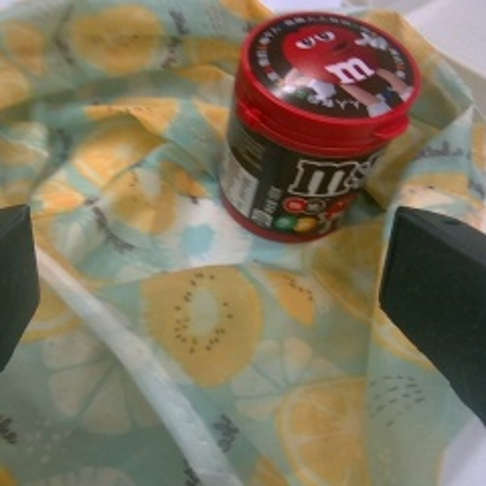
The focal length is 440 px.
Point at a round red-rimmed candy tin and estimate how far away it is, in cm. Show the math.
Location: (327, 73)
Opposite edges: (233, 109), (384, 145)
Apparent size = sqrt((384 - 233)**2 + (145 - 109)**2) = 155 px
True size ~ 5.5 cm
Distance from the camera = focal length * true size / apparent size = 440 * 5.5 / 155 = 15.6 cm
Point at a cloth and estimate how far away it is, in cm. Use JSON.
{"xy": [213, 367], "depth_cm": 14.9}
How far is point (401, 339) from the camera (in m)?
0.129
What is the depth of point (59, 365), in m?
0.116
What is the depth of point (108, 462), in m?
0.112
